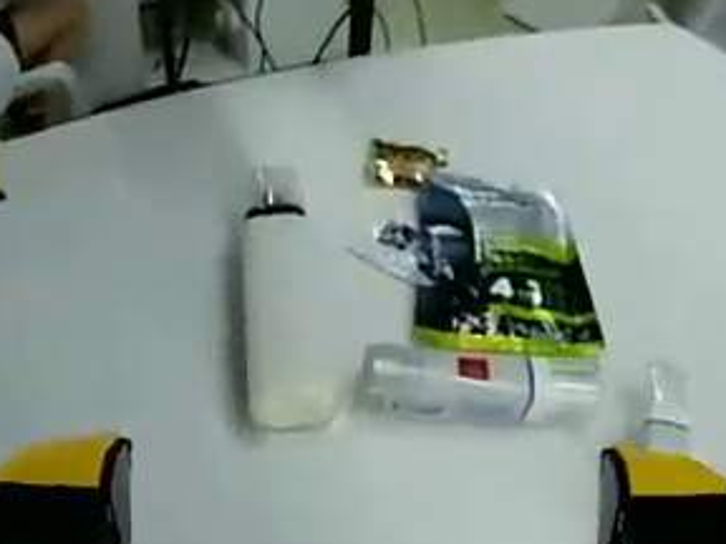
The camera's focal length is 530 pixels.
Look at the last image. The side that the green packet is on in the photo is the right.
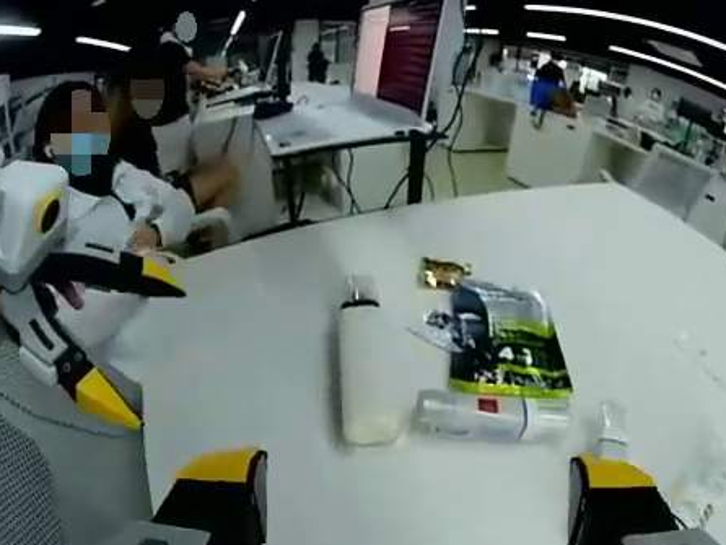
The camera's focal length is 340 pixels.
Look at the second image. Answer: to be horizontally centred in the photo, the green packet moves left.
